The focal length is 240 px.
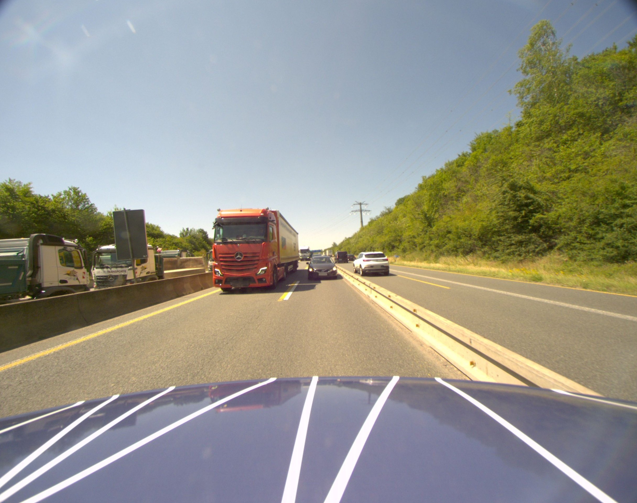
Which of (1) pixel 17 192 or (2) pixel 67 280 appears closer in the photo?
(2) pixel 67 280

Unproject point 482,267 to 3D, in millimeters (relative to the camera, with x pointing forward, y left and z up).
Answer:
(16859, -11496, -1158)

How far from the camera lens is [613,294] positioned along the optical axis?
25.7ft

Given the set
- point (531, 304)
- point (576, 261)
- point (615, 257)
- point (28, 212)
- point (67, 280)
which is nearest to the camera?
point (531, 304)

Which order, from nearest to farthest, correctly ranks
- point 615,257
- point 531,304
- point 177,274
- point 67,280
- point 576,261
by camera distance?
point 531,304 < point 67,280 < point 615,257 < point 576,261 < point 177,274

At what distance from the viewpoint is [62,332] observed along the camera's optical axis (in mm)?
5351

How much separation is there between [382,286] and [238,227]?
23.7ft

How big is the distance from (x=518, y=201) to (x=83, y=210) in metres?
48.5

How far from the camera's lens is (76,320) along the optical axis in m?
5.79

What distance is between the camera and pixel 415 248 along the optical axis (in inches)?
1284

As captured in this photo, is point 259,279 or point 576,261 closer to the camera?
point 259,279

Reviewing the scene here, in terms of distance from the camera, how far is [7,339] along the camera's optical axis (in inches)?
177

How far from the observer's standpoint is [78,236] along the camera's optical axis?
3060 centimetres

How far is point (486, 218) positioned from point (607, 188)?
6.58 metres

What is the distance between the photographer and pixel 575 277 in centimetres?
989

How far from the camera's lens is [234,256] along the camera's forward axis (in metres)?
9.86

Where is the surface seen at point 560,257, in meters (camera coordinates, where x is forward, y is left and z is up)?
(13.07, -13.06, -0.35)

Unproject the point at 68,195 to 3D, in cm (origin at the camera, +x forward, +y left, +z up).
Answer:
(3256, 3437, 758)

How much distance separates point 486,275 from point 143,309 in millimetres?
16519

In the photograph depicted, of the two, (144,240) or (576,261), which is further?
(576,261)

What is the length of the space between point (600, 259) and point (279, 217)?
1521cm

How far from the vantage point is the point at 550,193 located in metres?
14.1

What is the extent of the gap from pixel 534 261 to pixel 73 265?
2307 cm
